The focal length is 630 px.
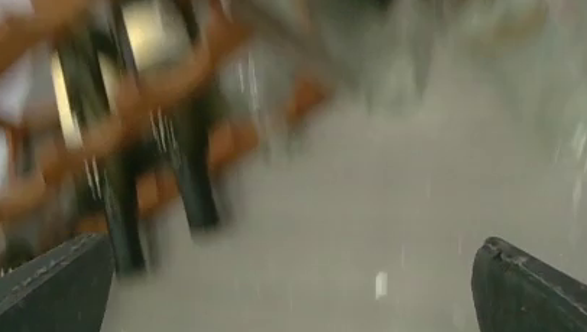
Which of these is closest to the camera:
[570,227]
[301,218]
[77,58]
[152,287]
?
[570,227]

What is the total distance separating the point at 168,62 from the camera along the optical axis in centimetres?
58.5

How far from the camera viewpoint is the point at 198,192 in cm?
55.7

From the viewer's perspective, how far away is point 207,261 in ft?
1.904

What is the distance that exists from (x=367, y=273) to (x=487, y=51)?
0.187 m

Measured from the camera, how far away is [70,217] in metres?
0.642

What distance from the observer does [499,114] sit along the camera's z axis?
45.7cm

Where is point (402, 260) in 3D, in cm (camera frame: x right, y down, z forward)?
(8.2, 7.1, 46.9)

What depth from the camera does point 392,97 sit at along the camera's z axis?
0.513m

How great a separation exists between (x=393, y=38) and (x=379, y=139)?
90mm

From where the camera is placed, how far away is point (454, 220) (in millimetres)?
454

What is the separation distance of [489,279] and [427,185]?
1.134 ft

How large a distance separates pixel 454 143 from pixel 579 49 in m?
0.108

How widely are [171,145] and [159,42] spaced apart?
0.328ft

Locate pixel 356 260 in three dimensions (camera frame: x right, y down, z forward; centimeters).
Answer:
(5.0, 7.4, 49.2)

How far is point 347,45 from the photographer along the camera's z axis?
1.652 feet

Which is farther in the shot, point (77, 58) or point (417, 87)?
point (77, 58)

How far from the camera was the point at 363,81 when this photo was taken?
53.4 cm

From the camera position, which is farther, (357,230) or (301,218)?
(301,218)

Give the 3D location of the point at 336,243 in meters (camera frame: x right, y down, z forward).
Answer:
(0.035, 0.063, 0.506)

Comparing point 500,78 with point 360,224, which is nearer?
point 500,78

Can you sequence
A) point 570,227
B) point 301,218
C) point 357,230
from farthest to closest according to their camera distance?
point 301,218
point 357,230
point 570,227

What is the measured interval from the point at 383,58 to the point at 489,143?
12.4cm
